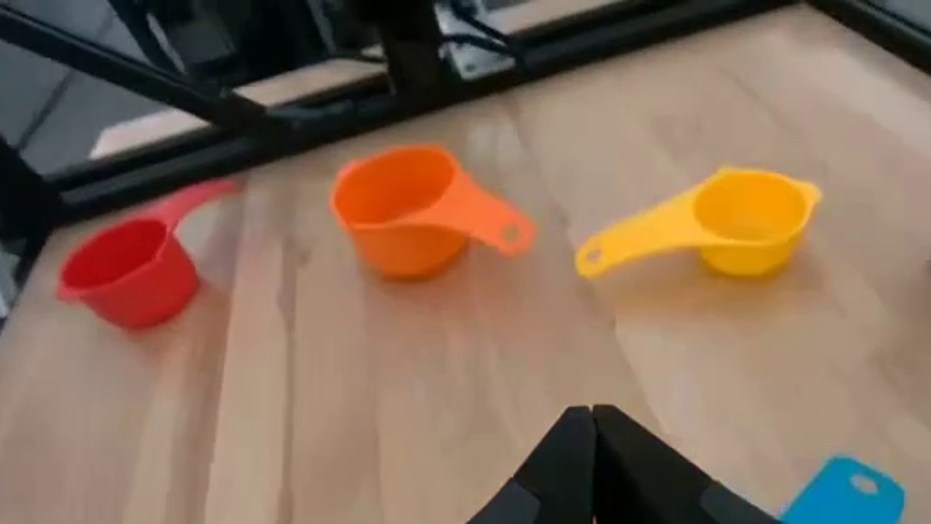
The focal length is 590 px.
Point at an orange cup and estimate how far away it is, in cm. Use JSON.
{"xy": [416, 181], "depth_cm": 39.3}
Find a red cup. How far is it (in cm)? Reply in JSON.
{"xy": [152, 288], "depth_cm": 38.3}
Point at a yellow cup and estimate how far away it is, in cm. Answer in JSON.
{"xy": [738, 217], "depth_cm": 35.2}
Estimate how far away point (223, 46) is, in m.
2.34
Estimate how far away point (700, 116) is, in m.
0.45
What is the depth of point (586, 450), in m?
0.08
